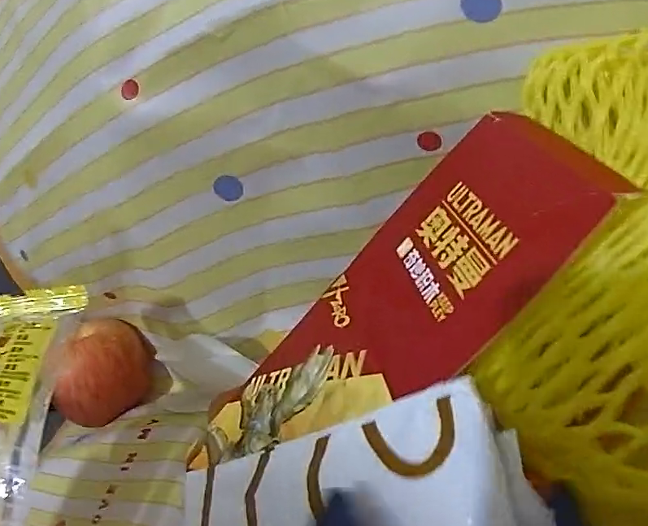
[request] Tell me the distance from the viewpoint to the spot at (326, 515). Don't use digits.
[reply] Ten centimetres
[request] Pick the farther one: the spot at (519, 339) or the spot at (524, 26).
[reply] The spot at (524, 26)
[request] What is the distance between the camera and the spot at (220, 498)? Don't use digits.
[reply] Fifteen centimetres
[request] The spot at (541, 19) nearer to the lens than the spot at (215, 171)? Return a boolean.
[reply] True
